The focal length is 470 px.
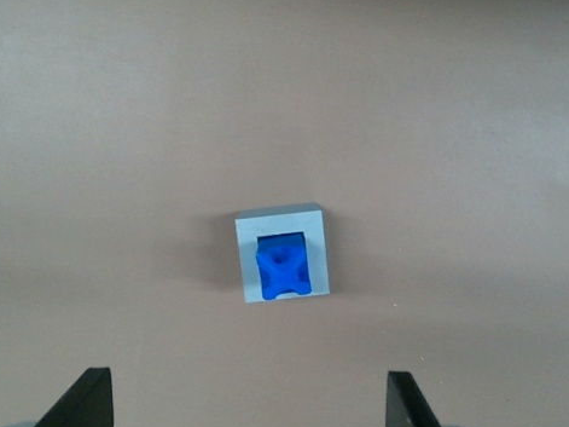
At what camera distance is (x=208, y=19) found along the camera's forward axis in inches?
21.17

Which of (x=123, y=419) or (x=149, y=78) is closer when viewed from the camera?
(x=149, y=78)

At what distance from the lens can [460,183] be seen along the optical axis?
0.567m

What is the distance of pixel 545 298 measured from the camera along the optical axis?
58.5 centimetres

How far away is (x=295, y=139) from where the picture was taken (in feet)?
1.823

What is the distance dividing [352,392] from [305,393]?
2.36 inches

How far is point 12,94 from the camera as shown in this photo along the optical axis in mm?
541

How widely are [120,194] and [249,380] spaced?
11.04 inches

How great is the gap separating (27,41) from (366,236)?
46.0 centimetres

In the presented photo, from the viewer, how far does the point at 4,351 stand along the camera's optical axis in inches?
22.62

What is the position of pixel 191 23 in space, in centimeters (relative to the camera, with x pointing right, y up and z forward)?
(-10.8, 22.1, 53.8)

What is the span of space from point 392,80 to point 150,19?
291mm

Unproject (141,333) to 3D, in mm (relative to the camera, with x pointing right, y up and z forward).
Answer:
(-176, -148, 577)

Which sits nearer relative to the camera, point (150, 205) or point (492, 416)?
point (150, 205)

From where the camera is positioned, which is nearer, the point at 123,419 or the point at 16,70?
the point at 16,70

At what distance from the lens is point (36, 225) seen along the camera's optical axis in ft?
1.834

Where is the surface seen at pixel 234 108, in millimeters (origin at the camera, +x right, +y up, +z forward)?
(-58, 124, 550)

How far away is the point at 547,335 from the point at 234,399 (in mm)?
407

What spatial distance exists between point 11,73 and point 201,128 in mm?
229

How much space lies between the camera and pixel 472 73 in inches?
21.76

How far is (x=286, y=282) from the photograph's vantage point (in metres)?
0.419
